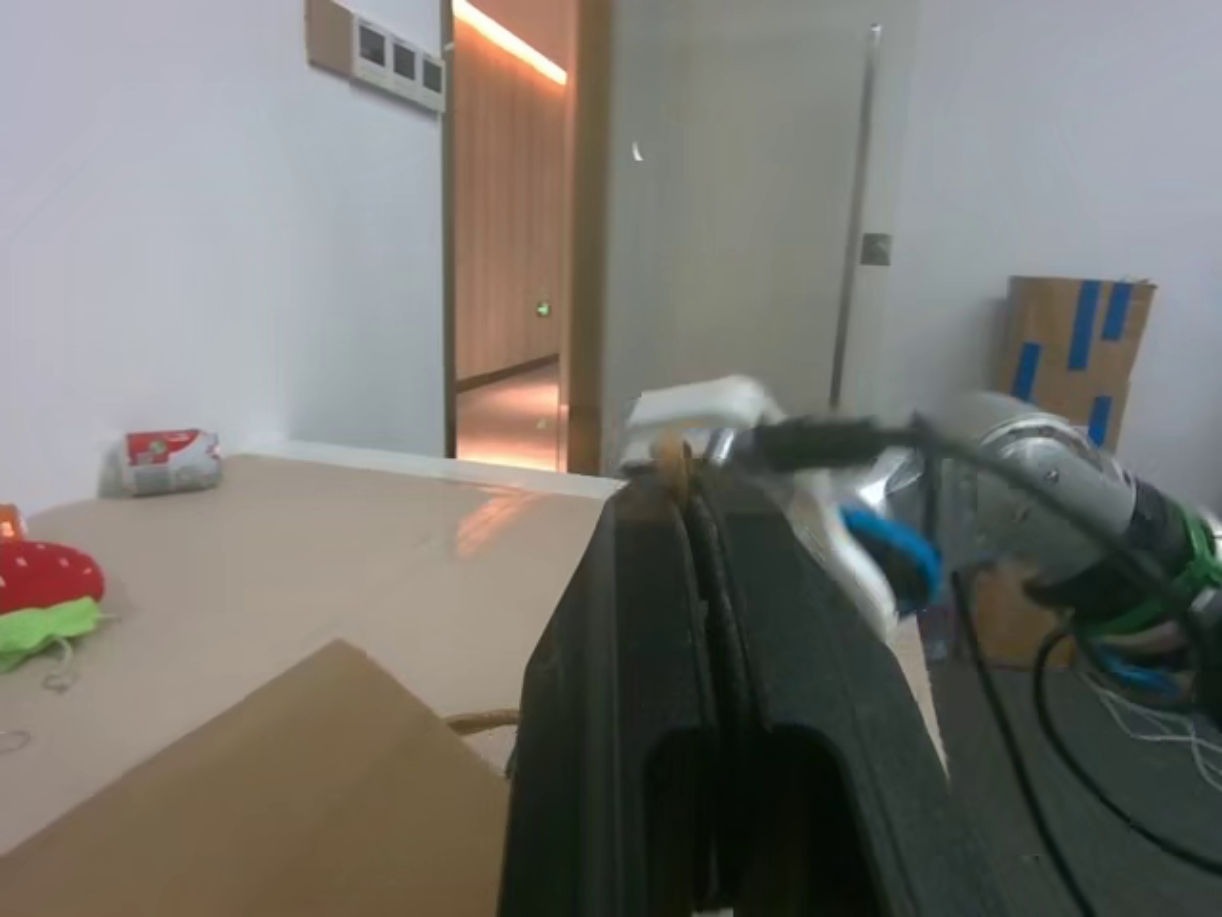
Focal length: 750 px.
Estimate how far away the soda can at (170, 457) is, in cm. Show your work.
True size ≈ 6.2 cm
Opposite edges: (169, 432), (173, 491)
Size in pixels = √((173 - 169)² + (491 - 432)²) = 59 px
Distance = focal length · true size / size in pixels = 750 · 6.2 / 59 = 78.8 cm
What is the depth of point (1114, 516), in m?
0.278
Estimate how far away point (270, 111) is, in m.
0.899
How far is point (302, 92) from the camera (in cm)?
94.1
